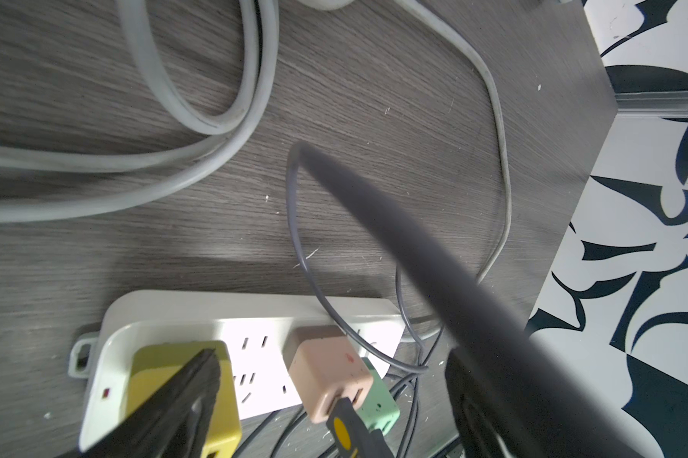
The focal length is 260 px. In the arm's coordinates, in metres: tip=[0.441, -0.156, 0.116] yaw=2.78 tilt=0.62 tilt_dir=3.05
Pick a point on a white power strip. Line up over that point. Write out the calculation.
White power strip: pixel (253, 321)
Where the gripper would land: (247, 263)
Error right in the picture ~ -0.008 m, after correcting for the viewing angle (in raw pixels, the point is right of the landing spot)
Error up in the picture ~ -0.021 m
Picture right, in the arm's axes = (cos(yaw), sin(yaw)) = (cos(2.78), sin(2.78)) = (-0.935, 0.354)
Picture up, in the arm's axes = (-sin(yaw), cos(yaw)) = (-0.354, -0.935)
Move = error right * picture right + error up * picture up = -0.008 * (-0.935, 0.354) + (-0.021) * (-0.354, -0.935) = (0.015, 0.017) m
New position = tip + move = (0.441, -0.156) + (0.015, 0.017) = (0.456, -0.139) m
Distance to move = sqrt(0.015**2 + 0.017**2) = 0.023 m
Lined up to begin with (within 0.02 m)? 0.023 >= 0.02, so no
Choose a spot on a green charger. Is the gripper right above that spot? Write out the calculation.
Green charger: pixel (378, 412)
Where the gripper would land: (247, 263)
Error right in the picture ~ 0.056 m
Error up in the picture ~ -0.088 m
Picture right, in the arm's axes = (cos(yaw), sin(yaw)) = (cos(2.78), sin(2.78)) = (-0.935, 0.354)
Picture up, in the arm's axes = (-sin(yaw), cos(yaw)) = (-0.354, -0.935)
Move = error right * picture right + error up * picture up = 0.056 * (-0.935, 0.354) + (-0.088) * (-0.354, -0.935) = (-0.021, 0.102) m
New position = tip + move = (0.441, -0.156) + (-0.021, 0.102) = (0.420, -0.054) m
Distance to move = sqrt((-0.021)**2 + 0.102**2) = 0.104 m
Lined up (within 0.02 m)? 0.104 >= 0.02, so no
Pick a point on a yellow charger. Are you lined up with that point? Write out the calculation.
Yellow charger: pixel (159, 361)
Where the gripper would land: (247, 263)
Error right in the picture ~ -0.054 m
Error up in the picture ~ -0.013 m
Picture right, in the arm's axes = (cos(yaw), sin(yaw)) = (cos(2.78), sin(2.78)) = (-0.935, 0.354)
Picture up, in the arm's axes = (-sin(yaw), cos(yaw)) = (-0.354, -0.935)
Move = error right * picture right + error up * picture up = -0.054 * (-0.935, 0.354) + (-0.013) * (-0.354, -0.935) = (0.055, -0.007) m
New position = tip + move = (0.441, -0.156) + (0.055, -0.007) = (0.496, -0.163) m
Distance to move = sqrt(0.055**2 + (-0.007)**2) = 0.055 m
Lined up (within 0.02 m)? 0.055 >= 0.02, so no
